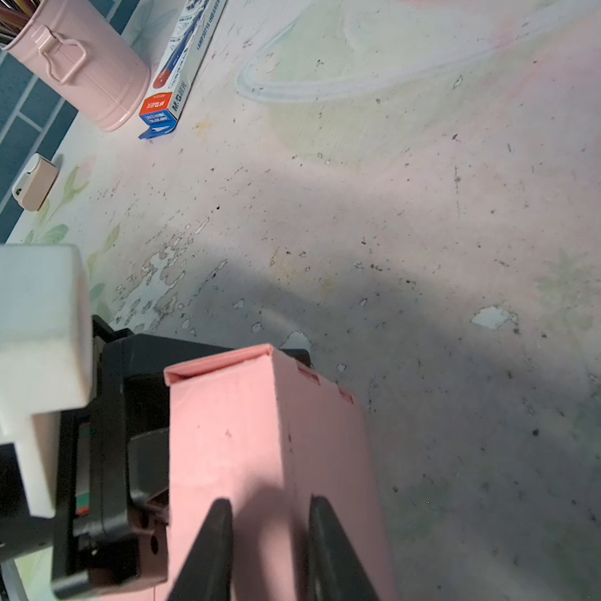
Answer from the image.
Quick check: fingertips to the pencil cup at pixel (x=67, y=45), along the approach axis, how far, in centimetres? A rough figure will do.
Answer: about 37cm
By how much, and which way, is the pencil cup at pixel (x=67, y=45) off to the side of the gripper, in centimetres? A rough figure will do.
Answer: left: 19cm
